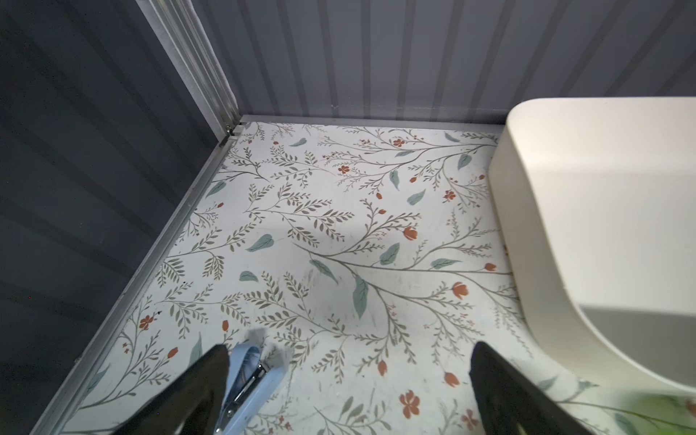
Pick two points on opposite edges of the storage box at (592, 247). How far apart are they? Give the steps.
Actual span ≈ 26.1 cm
Edges: (592, 98), (592, 380)
Apparent span = 380 - 98 = 282 px
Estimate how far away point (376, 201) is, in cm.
30.8
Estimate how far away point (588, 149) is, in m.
0.30
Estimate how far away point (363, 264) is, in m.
0.26
